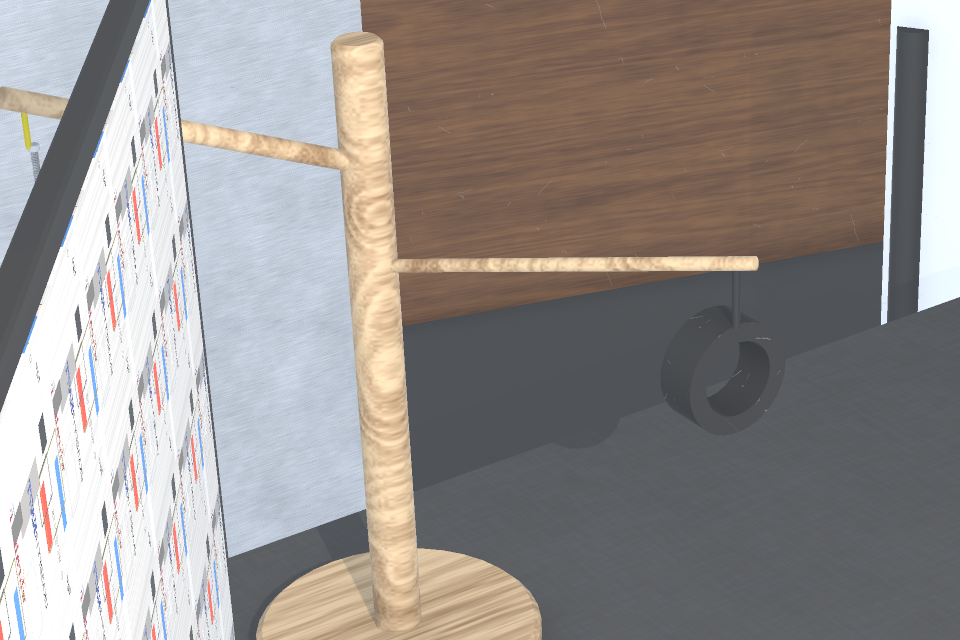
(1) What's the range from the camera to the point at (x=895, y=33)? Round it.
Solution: The range from the camera to the point at (x=895, y=33) is 200 cm.
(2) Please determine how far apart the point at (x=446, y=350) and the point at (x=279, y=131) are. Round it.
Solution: The distance from the point at (x=446, y=350) to the point at (x=279, y=131) is 99 cm.
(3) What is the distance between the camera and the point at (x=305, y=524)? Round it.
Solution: From where the picture was taken, the point at (x=305, y=524) is about 255 cm away.
